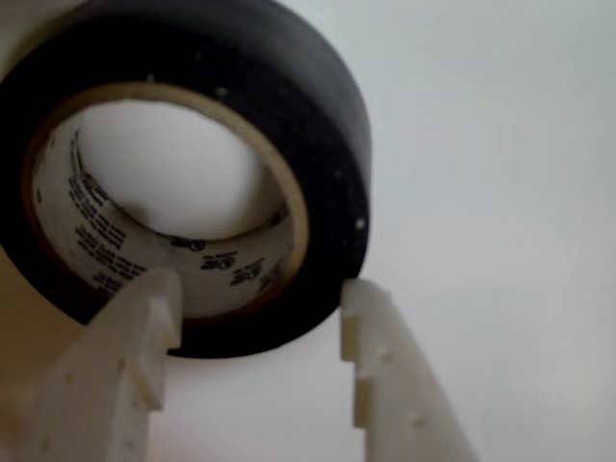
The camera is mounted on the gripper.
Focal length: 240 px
camera to the black tape roll @ (331,144) distance pls
I need it in centimeters. Answer: 7.9 cm.
I need to know: is the surface at (228,144) over 7 cm from the camera? Return a boolean. Answer: True
Between the surface at (204,237) and the black tape roll @ (331,144), how far is it (centimeters)? Answer: 9.3 cm.
Estimate depth: the surface at (135,134). I need it in centimeters. Answer: 11.2 cm.
